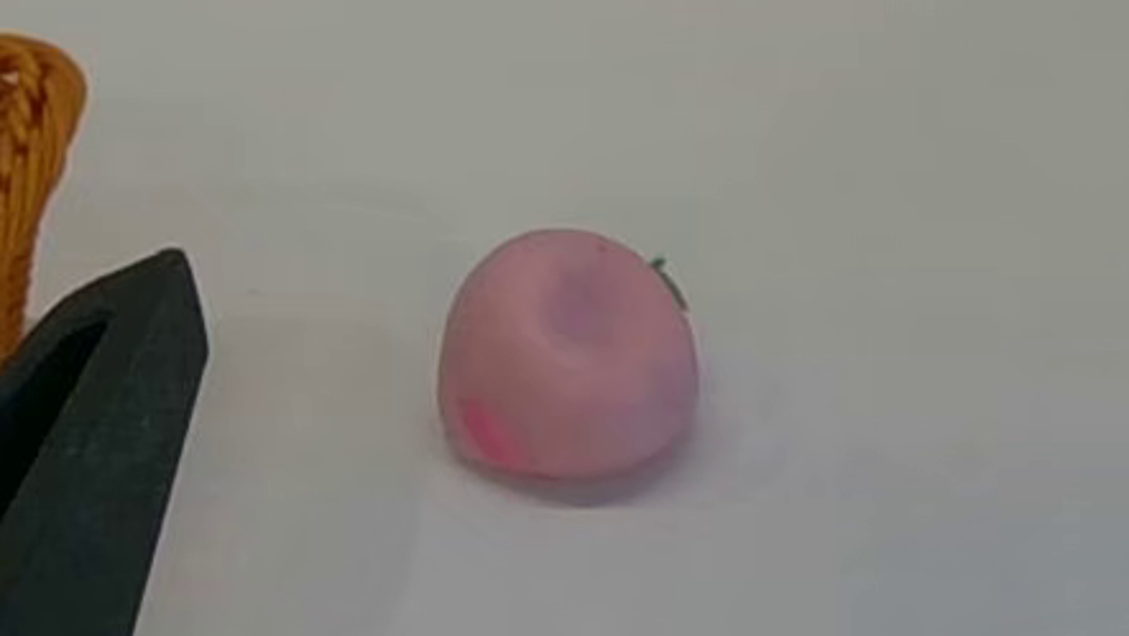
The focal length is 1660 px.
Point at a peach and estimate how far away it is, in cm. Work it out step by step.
Pixel: (563, 376)
Edges: (443, 353), (696, 353)
Apparent span = 696 − 443 = 253 px
Real span ≈ 5.8 cm
Depth = focal length × real span ÷ apparent span = 1660 × 5.8 ÷ 253 = 38.1 cm
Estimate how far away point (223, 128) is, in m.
0.53
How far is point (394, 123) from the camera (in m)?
0.52
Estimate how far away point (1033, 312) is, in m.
0.44
